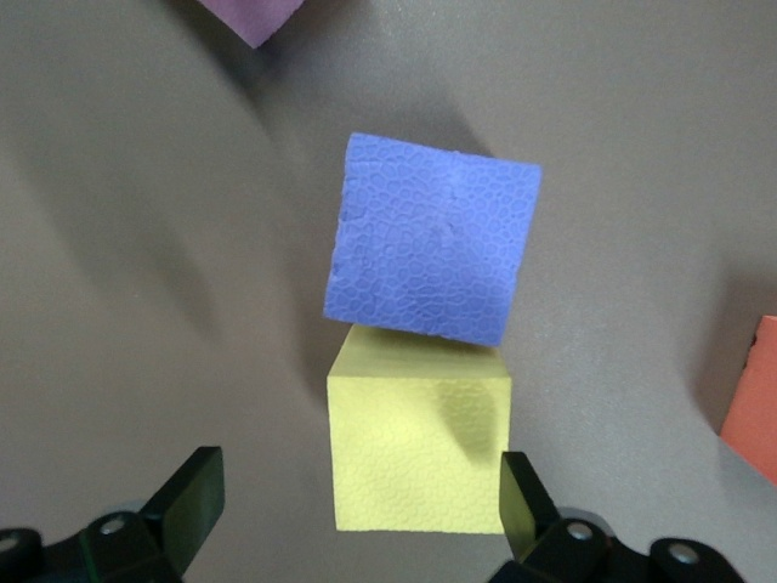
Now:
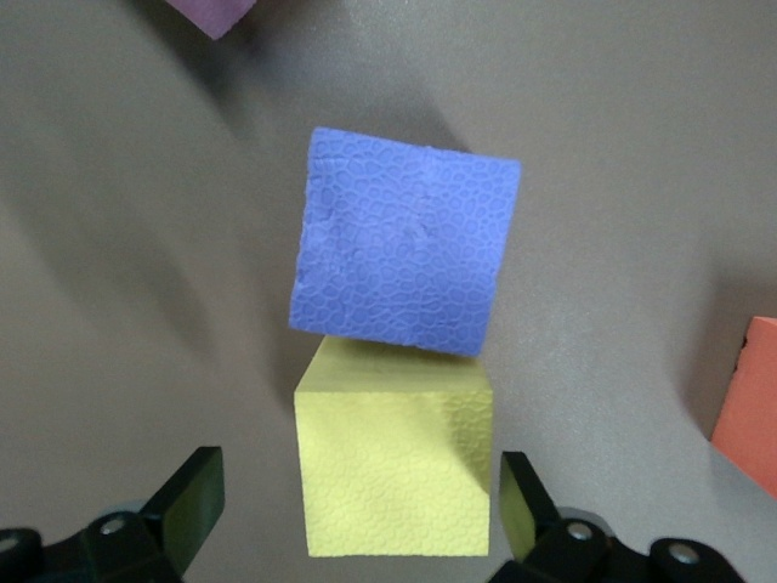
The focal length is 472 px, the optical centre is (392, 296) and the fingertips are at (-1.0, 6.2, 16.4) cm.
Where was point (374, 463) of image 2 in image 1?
[399, 444]
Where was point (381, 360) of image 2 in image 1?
[407, 348]
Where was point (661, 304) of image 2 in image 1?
[672, 302]
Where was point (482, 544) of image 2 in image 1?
[499, 521]
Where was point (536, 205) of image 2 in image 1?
[553, 206]
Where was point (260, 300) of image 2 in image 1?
[289, 292]
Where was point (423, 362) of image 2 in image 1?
[445, 352]
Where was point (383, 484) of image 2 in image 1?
[407, 463]
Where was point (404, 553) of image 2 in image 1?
[426, 529]
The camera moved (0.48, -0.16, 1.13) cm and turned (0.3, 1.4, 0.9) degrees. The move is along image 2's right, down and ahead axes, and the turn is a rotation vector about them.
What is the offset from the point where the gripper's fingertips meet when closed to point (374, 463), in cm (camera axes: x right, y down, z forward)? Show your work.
Match in image 1: (399, 444)
Lens distortion: small
Without the rotation = (399, 444) rotated by (-0.3, -1.4, -0.9) degrees = (390, 447)
Shift in x = 390 - 374 = 16 px
Pixels from centre = 390 - 392 = -2 px
Depth = (focal length · move right - pixels from centre · move ahead) / shift = (472 · 0.48 - (-2) · 1.13) / 16 = (226.56 - (-2.26)) / 16 = 228.82 / 16 = 14.3 cm
Right of the camera = (x - centre x) · depth / focal length = (374 - 392) · 14.3 / 472 = -0.5 cm
Down from the camera = (y - centre y) · depth / focal length = (463 - 296) · 14.3 / 472 = 5.1 cm
From the fingertips = (right, down, depth) - fingertips = (-0.5, 5.1, 14.3) - (-1.0, 6.2, 16.4) = (0.5, -1.1, -2.1) cm
Between the fingers? maybe
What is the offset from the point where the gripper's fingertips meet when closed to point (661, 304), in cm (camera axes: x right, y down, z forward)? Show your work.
Match in image 1: (672, 302)
Lens distortion: small
Without the rotation = (672, 302) rotated by (-0.3, -1.4, -0.9) degrees = (657, 300)
Shift in x = 657 - 661 = -4 px, too small to triangulate
Estimated depth ≈ 19.8 cm
Right of the camera = (x - centre x) · depth / focal length = (661 - 392) · 19.8 / 472 = 11.3 cm
Down from the camera = (y - centre y) · depth / focal length = (304 - 296) · 19.8 / 472 = 0.3 cm
From the fingertips = (right, down, depth) - fingertips = (11.3, 0.3, 19.8) - (-1.0, 6.2, 16.4) = (12.3, -5.9, 3.4) cm
Between the fingers? no
